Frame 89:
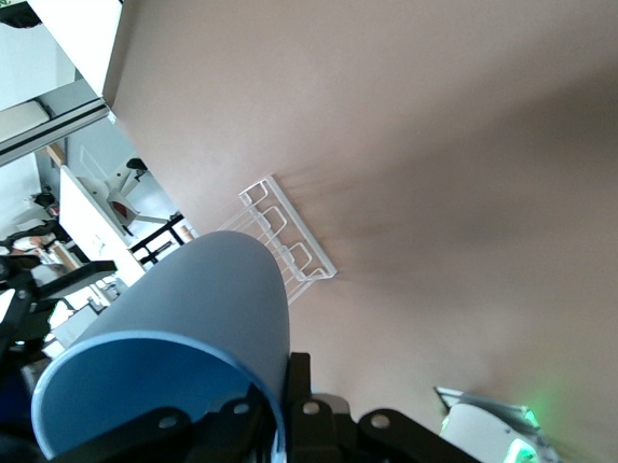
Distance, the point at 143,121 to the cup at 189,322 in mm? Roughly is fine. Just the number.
1019

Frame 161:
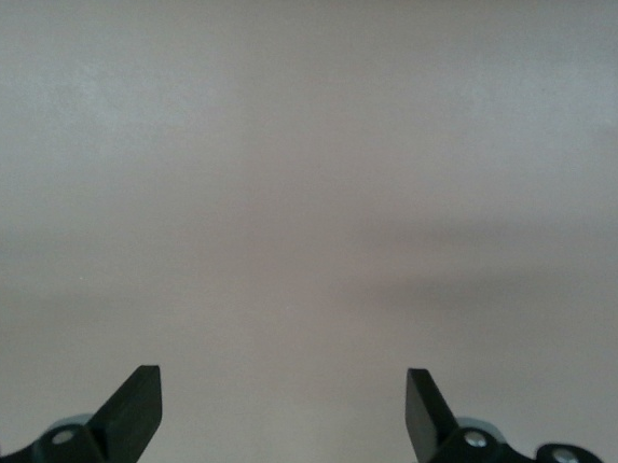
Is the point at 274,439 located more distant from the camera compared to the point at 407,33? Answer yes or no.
Yes.

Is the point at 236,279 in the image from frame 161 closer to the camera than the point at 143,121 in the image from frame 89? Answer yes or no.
Yes.

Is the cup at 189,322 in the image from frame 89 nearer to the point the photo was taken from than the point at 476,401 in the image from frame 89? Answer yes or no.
Yes.

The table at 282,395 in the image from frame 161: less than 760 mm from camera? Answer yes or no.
Yes.

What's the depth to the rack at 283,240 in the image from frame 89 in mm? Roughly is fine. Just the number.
880

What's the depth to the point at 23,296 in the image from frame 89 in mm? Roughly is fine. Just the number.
310

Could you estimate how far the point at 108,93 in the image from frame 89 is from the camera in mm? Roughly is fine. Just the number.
1069

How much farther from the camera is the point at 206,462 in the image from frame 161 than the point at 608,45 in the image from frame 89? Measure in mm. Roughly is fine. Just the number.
300

